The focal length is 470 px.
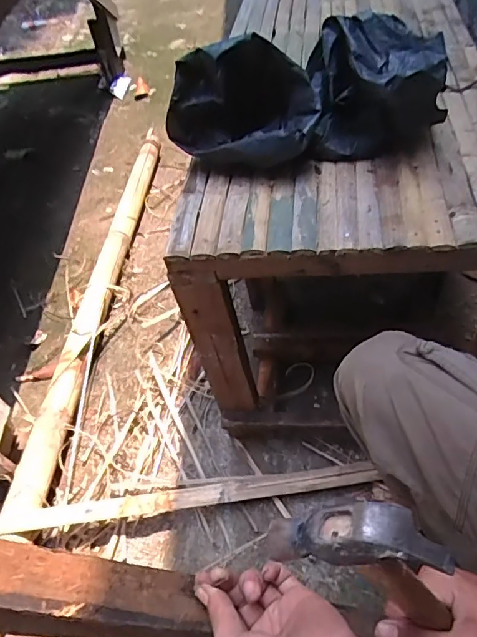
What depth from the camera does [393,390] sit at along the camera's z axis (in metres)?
0.43

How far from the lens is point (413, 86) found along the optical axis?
0.57 m

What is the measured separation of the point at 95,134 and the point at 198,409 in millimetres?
1267

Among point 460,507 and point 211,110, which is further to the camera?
point 211,110

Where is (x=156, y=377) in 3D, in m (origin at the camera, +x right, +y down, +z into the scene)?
(-0.160, 0.121, 0.963)

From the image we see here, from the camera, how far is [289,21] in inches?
41.25

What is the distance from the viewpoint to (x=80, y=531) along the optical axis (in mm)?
811

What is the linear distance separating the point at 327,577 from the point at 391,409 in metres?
0.42

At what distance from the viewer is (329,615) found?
303mm

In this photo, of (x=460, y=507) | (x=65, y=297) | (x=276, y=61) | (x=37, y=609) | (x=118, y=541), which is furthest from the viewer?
(x=65, y=297)

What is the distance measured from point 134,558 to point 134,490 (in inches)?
4.22

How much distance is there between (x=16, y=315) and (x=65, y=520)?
0.58 m

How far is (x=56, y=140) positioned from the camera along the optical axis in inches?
73.89

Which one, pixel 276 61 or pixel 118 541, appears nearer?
pixel 276 61

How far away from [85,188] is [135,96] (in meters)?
0.58

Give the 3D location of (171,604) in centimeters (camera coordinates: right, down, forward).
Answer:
(-4.7, 20.6, 33.5)

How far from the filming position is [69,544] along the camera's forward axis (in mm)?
804

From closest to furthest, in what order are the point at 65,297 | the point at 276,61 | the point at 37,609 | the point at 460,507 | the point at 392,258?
the point at 37,609, the point at 460,507, the point at 392,258, the point at 276,61, the point at 65,297

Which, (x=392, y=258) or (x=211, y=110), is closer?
(x=392, y=258)

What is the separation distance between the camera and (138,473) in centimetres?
85.6

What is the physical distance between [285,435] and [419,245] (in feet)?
1.53

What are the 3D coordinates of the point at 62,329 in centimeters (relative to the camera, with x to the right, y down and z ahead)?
(-40.6, 3.0, 114.7)

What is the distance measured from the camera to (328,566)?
2.328 ft
